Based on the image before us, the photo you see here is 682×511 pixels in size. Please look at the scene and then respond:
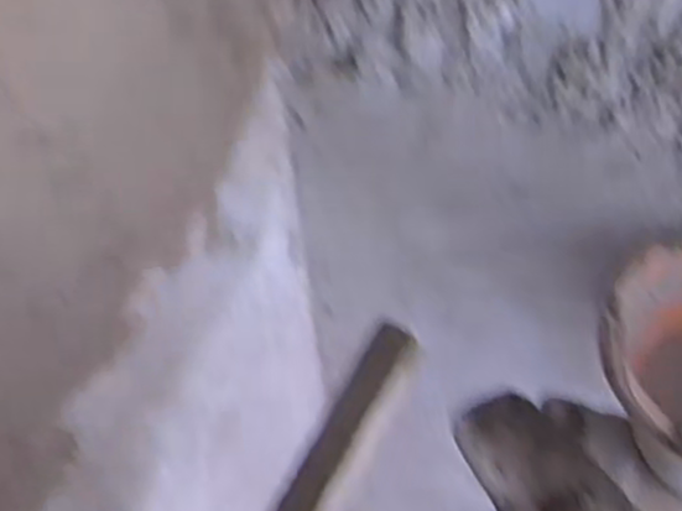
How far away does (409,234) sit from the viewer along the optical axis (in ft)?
3.525

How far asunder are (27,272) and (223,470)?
0.581 metres

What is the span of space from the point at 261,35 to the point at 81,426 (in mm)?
403

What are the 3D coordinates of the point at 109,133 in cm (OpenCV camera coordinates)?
(-17.8, -9.4, 72.5)

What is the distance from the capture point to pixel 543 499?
33.69 inches

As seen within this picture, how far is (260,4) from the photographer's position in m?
0.891

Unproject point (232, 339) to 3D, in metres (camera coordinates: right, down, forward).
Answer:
(-0.126, 0.098, 1.088)

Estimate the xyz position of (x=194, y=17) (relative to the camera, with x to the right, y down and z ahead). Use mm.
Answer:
(-123, -200, 793)

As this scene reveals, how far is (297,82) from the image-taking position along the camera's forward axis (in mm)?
964

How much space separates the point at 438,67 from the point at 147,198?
29.6 cm

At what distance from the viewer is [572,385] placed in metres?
1.036

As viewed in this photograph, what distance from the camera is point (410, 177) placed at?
3.293 feet

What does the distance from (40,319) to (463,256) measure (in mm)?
511

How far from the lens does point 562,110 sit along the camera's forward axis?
860 millimetres

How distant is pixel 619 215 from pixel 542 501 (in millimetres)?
284

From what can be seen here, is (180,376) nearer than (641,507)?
No

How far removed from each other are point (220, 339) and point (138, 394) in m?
0.172

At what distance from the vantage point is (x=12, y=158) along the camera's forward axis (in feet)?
2.045

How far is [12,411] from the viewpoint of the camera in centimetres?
70.9
